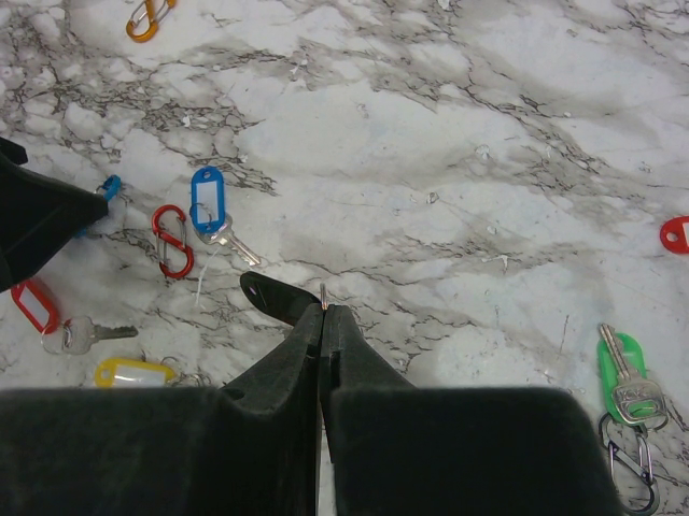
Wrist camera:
the point at <449, 426> distance to camera:
3 centimetres
the point at <275, 178> distance to camera:
29 centimetres
range to the point at <106, 168>:
30 centimetres
distance from the point at <215, 25> to the point at <250, 386>:
33 centimetres
